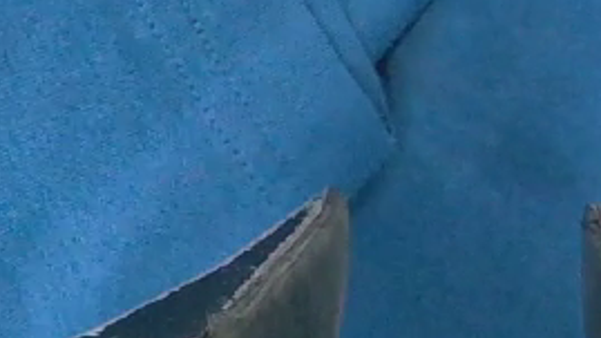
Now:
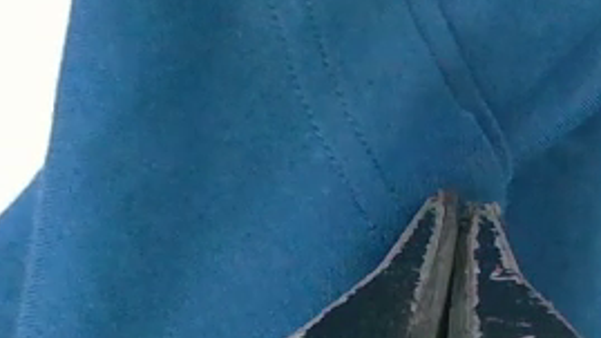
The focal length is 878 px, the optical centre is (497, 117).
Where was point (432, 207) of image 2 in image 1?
moved
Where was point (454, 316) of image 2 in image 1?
on the gripper
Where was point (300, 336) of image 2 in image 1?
on the gripper
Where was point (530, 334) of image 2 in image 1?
on the gripper
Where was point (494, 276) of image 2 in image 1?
on the gripper
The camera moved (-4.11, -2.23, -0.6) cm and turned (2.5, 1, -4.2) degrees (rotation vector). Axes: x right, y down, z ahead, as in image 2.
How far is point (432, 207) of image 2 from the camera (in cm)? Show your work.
Same point in image 1: it moved, so can't triangulate
Depth by eye ~ 14.0 cm
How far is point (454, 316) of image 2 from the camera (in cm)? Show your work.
Same point in image 1: it moves with the camera, so can't triangulate
Depth by eye ~ 9.5 cm
